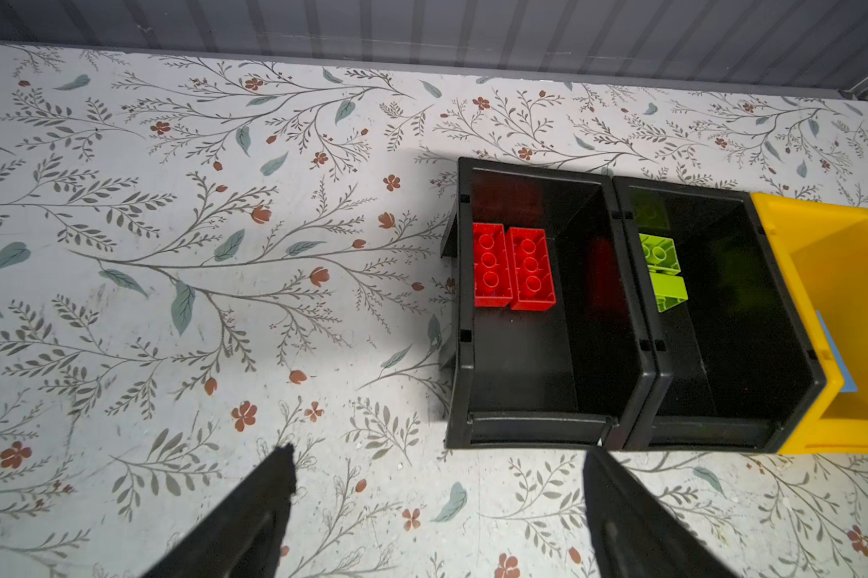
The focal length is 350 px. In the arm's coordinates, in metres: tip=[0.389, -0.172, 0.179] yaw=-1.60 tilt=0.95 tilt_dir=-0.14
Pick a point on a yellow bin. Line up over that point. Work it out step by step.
Yellow bin: at (843, 267)
Spot straight below the gripper: (401, 460)
Gap right in the image ≈ 0.380 m
Gap up in the image ≈ 0.138 m
Image right, in the arm's axes = (cos(yaw), sin(yaw)) = (cos(-1.60), sin(-1.60)) = (-0.029, -1.000)
Image up, in the arm's axes = (-sin(yaw), cos(yaw)) = (1.000, -0.029)
Move = gap right × image right + gap up × image up = 0.380 × (-0.029, -1.000) + 0.138 × (1.000, -0.029) = (0.127, -0.384) m
New position = tip + move = (0.389, -0.172) + (0.127, -0.384) = (0.516, -0.556) m
Length of the move = √(0.127² + (-0.384)²) = 0.404 m
Lined up already (within 0.02 m)? 0.404 ≥ 0.02, so no
